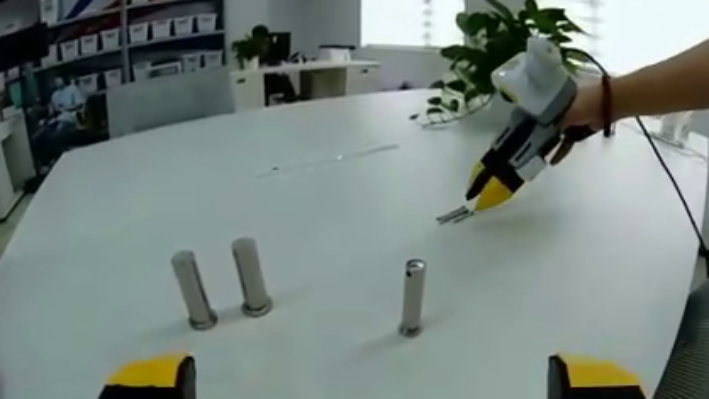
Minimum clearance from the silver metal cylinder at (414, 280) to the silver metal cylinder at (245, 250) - 11 cm
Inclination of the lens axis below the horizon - 25 deg
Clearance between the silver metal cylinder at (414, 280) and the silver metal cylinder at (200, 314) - 15 cm
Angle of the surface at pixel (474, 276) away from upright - 90 deg
